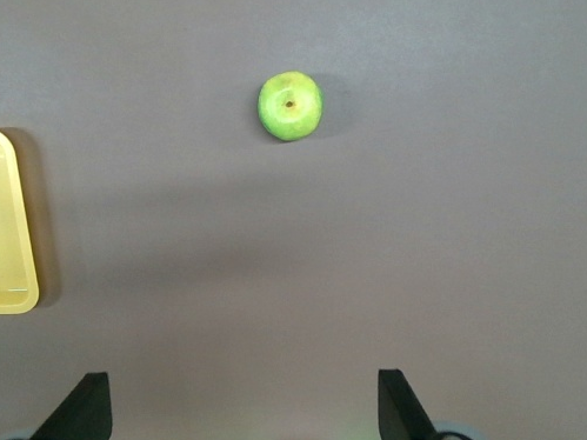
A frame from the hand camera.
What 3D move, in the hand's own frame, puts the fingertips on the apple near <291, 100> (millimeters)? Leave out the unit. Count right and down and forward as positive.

(33, -147, 380)

